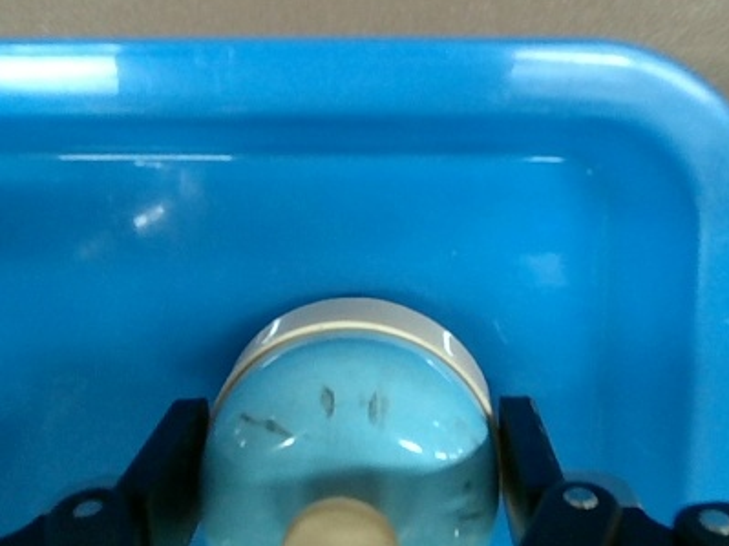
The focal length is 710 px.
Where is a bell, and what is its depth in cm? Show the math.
Position in the image: (355, 450)
Edge pixels: (205, 451), (497, 451)
Apparent span = 497 - 205 = 292 px
Actual span ≈ 5.6 cm
Depth = focal length × actual span / apparent span = 710 × 5.6 / 292 = 13.6 cm
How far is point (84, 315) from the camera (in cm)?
16.6
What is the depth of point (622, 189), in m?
0.151
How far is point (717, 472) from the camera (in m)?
0.138
